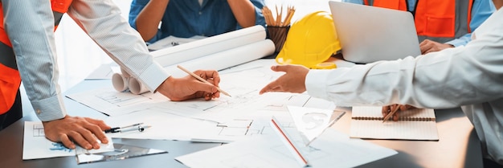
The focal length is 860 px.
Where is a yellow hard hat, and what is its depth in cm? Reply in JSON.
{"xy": [310, 42], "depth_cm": 316.2}
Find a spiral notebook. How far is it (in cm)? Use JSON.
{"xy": [394, 129], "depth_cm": 233.2}
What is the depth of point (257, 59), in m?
3.307
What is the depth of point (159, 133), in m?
2.361
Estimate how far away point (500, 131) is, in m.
2.232
